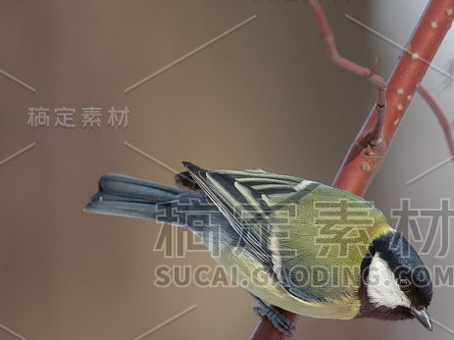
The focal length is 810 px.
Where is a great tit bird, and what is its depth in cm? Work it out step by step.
Position in the image: (285, 241)
Edges: (103, 176), (429, 294)
Apparent size = sqrt((429 - 103)^2 + (294 - 176)^2) = 347 px
Actual size ≈ 13.7 cm
Distance = focal length * actual size / apparent size = 810 * 13.7 / 347 = 32.0 cm
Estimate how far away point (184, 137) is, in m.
0.360
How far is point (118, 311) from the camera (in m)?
0.378
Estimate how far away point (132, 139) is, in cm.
36.3
